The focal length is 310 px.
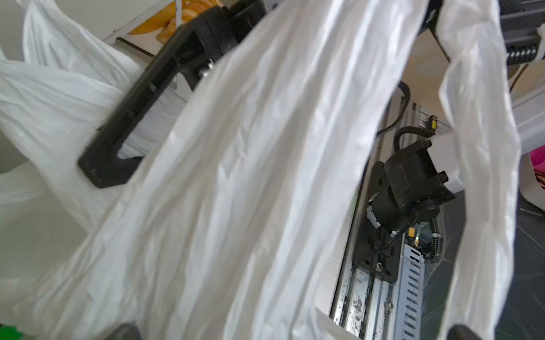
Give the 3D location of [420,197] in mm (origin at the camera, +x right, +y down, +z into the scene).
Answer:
(187, 32, 376)

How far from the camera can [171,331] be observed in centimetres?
10.0

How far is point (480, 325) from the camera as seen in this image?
9.6 cm

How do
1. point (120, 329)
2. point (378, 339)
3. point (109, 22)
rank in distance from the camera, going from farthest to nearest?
1. point (378, 339)
2. point (109, 22)
3. point (120, 329)

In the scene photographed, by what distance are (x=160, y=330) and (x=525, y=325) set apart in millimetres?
603

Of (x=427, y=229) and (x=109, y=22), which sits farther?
(x=427, y=229)

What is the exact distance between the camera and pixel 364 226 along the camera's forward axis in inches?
18.81

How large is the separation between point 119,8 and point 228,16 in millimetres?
289

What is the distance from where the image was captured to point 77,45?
0.480 feet

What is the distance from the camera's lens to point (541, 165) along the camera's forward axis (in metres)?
0.624

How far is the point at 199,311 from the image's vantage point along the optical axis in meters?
0.100

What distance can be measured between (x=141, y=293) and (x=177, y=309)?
0.013 metres

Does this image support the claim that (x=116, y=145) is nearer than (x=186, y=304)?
No

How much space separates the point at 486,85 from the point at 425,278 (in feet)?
1.459

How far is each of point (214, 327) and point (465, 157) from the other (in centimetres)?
10.2

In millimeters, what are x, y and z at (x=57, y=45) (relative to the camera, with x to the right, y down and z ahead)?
(-96, -53, 147)

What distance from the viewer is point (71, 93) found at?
139mm

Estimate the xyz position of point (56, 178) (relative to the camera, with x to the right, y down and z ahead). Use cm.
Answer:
(-9.3, 0.3, 14.2)

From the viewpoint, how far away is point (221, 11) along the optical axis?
0.133 m

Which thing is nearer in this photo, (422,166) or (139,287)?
(139,287)

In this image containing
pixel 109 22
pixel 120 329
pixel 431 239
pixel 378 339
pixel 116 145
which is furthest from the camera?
pixel 431 239

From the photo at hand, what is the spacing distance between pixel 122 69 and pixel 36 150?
48mm

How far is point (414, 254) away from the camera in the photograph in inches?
19.14
